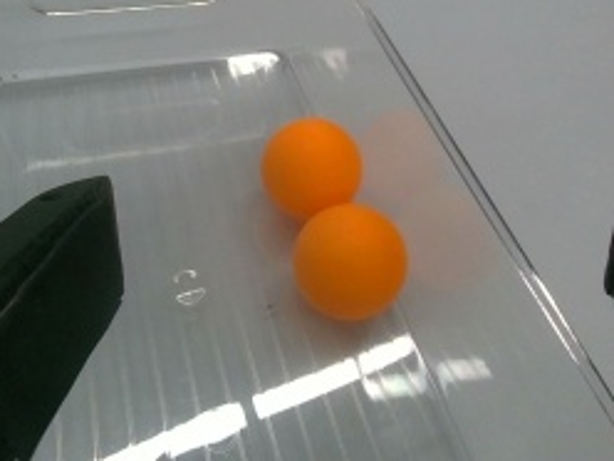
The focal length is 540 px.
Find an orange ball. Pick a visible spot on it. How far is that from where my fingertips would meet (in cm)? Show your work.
Where the fingertips would meet: pixel (355, 199), depth ≈ 11.4 cm
Orange ball: pixel (350, 256), depth ≈ 17.6 cm
Ahead = object depth - fingertip depth = 17.6 - 11.4 = 6.2 cm
Right of the fingertips ≈ 0.4 cm
Down from the fingertips ≈ 2.3 cm
Straight-line distance = √(ahead² + right² + down²) = √(6.2² + 0.4² + 2.3²) = 6.6 cm
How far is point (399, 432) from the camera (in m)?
0.182
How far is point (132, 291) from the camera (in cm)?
19.9
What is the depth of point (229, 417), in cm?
17.7
